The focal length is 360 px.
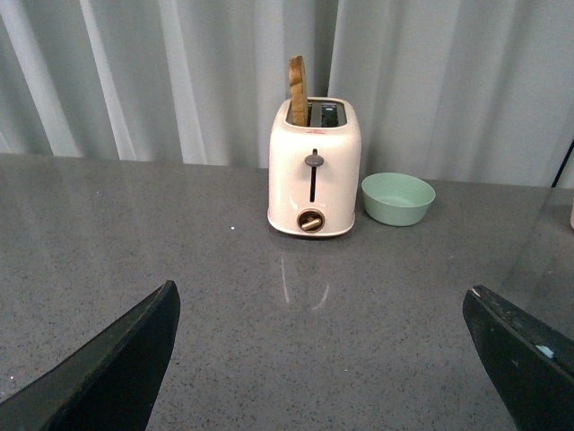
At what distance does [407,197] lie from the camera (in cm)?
63.9

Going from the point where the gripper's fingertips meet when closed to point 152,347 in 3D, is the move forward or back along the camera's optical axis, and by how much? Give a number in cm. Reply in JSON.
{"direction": "back", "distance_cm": 1.7}

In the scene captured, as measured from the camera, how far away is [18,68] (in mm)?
723

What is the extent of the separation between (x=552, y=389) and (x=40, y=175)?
887mm

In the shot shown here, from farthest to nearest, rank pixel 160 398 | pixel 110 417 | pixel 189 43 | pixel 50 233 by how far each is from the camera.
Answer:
pixel 189 43
pixel 50 233
pixel 160 398
pixel 110 417

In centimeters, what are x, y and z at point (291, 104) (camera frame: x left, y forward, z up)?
(-0.7, 57.0, 18.4)

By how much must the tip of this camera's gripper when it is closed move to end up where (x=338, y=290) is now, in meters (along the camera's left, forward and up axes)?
(-0.057, 0.352, -0.067)

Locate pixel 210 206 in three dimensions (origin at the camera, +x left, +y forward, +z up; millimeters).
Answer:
(136, 639, 26)

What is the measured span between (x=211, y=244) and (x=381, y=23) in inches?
18.41

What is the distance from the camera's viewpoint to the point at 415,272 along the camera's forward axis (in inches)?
19.13

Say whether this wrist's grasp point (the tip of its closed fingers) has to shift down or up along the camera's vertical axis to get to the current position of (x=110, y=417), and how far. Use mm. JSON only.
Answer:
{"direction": "down", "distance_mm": 17}

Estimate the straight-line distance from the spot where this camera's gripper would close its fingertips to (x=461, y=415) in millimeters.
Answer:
301

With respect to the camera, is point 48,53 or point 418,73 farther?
point 48,53

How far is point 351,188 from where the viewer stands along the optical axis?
0.499m

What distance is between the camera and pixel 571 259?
1.701ft

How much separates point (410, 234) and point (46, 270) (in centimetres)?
53.1

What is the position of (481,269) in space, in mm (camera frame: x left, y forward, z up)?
(-271, 495, -68)

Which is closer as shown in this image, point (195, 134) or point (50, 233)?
point (50, 233)

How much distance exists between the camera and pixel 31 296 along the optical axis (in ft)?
1.434

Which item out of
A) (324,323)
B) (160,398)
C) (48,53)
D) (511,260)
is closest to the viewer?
(160,398)

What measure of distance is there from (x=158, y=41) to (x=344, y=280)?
0.551 metres

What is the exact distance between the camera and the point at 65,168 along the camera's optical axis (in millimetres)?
774

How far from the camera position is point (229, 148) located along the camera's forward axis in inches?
30.49

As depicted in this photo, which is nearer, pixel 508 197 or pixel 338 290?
pixel 338 290

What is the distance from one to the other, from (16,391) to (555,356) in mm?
424

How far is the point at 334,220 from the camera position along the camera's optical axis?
20.15 inches

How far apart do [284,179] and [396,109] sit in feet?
1.061
